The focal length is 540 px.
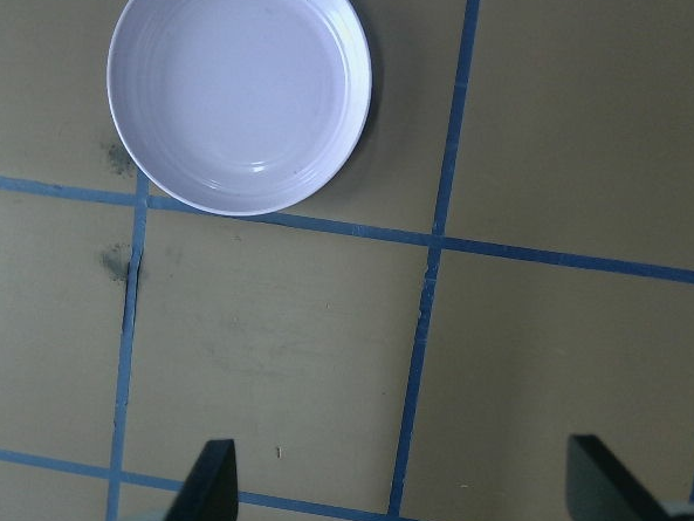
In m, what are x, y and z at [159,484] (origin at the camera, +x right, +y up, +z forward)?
(-0.162, -0.194, 0.475)

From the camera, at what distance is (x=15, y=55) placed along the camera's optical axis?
1.447ft

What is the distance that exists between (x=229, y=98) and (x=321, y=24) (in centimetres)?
9.1

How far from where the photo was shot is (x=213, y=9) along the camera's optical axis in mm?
418

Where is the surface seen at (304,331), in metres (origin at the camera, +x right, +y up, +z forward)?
(-0.035, -0.059, 0.447)

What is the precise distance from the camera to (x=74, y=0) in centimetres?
43.1

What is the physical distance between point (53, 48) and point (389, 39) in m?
0.27

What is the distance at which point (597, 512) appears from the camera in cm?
12.6

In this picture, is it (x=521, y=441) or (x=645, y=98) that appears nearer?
(x=645, y=98)

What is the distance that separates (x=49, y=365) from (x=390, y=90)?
368 millimetres

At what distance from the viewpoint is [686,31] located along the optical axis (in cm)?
39.5

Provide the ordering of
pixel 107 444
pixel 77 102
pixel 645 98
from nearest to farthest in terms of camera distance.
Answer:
pixel 645 98, pixel 77 102, pixel 107 444

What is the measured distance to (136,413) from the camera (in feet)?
1.54

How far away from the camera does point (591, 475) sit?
0.13 m

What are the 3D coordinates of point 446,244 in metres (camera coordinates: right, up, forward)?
(0.079, 0.013, 0.429)

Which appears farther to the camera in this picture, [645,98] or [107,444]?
[107,444]

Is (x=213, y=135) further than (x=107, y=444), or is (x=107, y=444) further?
(x=107, y=444)

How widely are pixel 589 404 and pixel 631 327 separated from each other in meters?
0.07

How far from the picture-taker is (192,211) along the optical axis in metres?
0.44

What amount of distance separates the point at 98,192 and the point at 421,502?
0.37 metres

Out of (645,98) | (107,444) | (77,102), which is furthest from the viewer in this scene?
(107,444)

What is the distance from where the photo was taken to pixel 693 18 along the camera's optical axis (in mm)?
393

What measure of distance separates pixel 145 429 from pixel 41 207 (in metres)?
0.21
